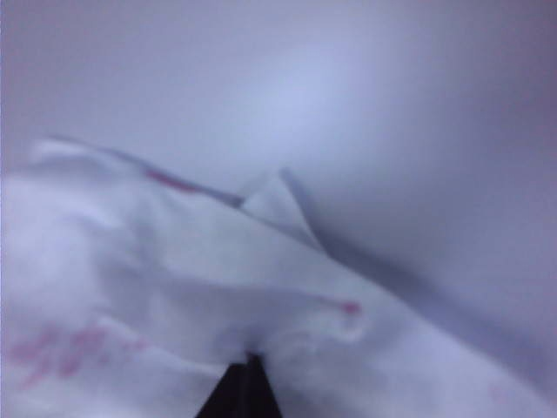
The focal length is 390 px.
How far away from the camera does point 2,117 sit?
98mm

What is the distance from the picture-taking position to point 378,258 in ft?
0.327

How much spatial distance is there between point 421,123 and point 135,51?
0.066 m

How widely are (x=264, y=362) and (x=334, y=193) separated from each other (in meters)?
0.051

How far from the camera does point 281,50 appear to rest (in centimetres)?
8.7

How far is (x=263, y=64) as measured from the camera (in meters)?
0.088

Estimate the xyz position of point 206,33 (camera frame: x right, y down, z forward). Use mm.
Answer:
(-17, -39, 89)

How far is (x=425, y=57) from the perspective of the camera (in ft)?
0.275

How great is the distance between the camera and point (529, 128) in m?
0.084

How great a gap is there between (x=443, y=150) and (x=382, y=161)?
0.013 m

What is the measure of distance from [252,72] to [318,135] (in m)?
0.020

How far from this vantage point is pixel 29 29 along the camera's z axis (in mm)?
94

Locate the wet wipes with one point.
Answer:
(174, 287)

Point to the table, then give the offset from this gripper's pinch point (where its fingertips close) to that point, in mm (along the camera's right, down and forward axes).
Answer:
(392,105), offset (32, -59, -10)

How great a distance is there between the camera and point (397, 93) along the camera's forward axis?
0.085 meters

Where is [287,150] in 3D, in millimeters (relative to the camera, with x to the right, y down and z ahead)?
(1, -13, 91)
